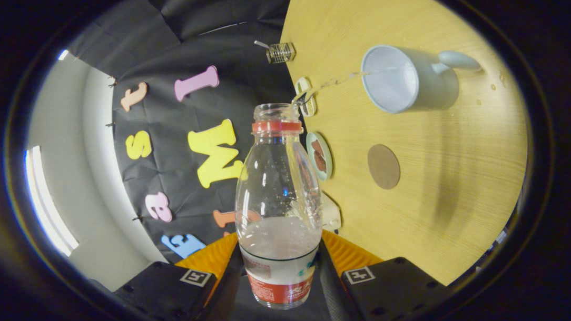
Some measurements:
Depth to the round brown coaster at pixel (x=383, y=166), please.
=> About 11.6 inches.
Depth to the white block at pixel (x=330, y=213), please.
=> About 22.2 inches.
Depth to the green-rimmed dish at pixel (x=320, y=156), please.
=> About 22.3 inches.
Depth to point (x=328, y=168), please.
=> About 20.7 inches.
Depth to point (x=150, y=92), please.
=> About 31.1 inches.
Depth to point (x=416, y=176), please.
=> About 8.3 inches.
